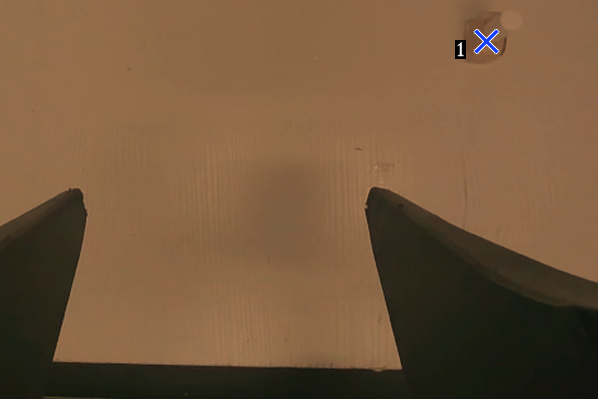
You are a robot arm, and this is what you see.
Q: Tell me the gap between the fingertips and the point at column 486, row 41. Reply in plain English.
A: roughly 324 mm
